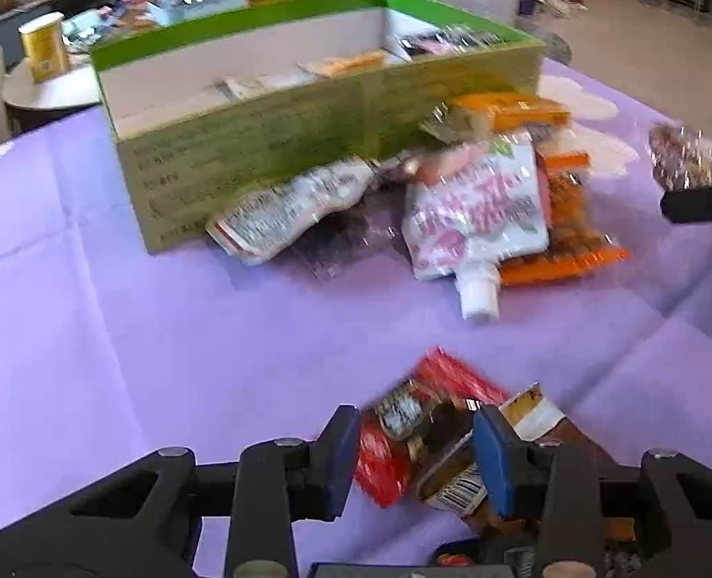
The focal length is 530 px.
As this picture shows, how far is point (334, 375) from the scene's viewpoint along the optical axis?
0.658 feet

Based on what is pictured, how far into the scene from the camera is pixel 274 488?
0.084m

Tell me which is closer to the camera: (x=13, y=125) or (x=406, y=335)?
(x=406, y=335)

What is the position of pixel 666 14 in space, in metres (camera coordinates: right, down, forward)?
(2.337, -2.167, 3.156)

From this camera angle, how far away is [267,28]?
404 mm

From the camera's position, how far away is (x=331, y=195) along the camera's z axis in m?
0.233

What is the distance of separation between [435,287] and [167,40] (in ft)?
0.993

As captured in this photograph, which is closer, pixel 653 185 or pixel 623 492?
pixel 623 492

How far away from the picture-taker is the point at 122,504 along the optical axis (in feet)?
0.270

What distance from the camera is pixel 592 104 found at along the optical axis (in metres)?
0.386

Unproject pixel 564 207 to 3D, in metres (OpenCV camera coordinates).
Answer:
(0.098, -0.040, 0.235)

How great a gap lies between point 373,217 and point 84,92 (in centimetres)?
69.0

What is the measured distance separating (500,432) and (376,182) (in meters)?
0.163

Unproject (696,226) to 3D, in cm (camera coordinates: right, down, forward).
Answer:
(20.0, -3.8, 26.5)

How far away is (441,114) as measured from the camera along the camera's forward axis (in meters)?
0.293

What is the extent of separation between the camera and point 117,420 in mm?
187

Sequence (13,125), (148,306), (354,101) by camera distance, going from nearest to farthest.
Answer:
(148,306) < (354,101) < (13,125)

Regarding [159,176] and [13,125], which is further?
[13,125]

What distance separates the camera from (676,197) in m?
0.196

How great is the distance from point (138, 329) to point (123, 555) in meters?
0.174

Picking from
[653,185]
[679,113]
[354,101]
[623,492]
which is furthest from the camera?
[679,113]

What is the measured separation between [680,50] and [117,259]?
10.994ft

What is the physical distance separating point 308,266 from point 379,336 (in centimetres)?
5.5
